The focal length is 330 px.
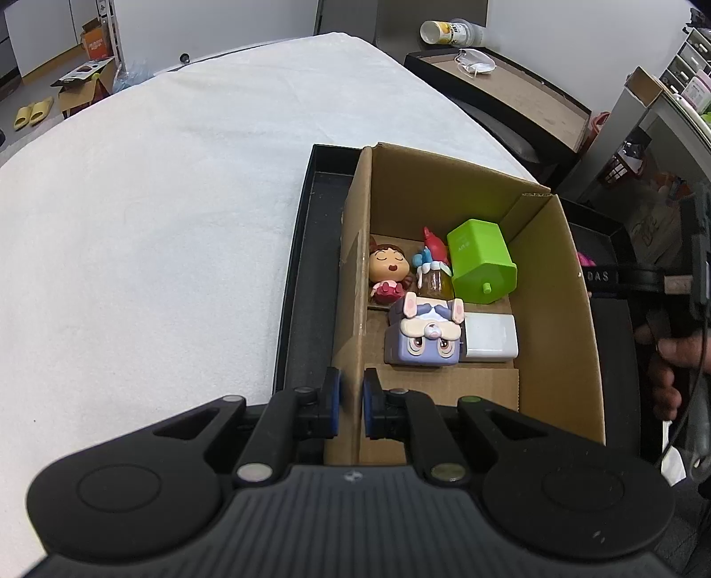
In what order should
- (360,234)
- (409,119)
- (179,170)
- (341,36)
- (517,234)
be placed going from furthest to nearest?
(341,36) > (409,119) > (179,170) > (517,234) > (360,234)

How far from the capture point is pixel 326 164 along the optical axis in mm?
297

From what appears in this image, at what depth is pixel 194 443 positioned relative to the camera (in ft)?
0.211

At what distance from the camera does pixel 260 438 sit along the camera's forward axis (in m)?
0.070

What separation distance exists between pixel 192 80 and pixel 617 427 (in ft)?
2.276

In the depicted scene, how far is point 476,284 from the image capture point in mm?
235

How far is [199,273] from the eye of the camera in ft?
0.806

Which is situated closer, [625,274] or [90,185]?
[625,274]

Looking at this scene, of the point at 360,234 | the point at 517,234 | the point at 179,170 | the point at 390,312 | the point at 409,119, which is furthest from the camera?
the point at 409,119

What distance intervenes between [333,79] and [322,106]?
0.256 ft

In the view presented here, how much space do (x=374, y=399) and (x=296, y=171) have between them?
0.263 metres

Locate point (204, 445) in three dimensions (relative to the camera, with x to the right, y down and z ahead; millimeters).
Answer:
(-33, 33, 64)

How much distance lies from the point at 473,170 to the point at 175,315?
0.792ft

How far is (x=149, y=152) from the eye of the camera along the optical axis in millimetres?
294

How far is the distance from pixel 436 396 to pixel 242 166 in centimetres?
27.4

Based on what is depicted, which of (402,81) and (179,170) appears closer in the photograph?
(179,170)

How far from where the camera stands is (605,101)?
519 mm

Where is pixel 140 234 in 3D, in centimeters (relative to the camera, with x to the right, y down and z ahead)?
(-19.2, -5.6, 25.1)

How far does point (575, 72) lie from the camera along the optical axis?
0.542 meters

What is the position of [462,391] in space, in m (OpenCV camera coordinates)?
(0.080, 0.069, 0.225)

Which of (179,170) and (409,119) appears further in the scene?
(409,119)

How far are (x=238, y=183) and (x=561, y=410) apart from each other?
0.327 m

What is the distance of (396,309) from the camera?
0.212 metres
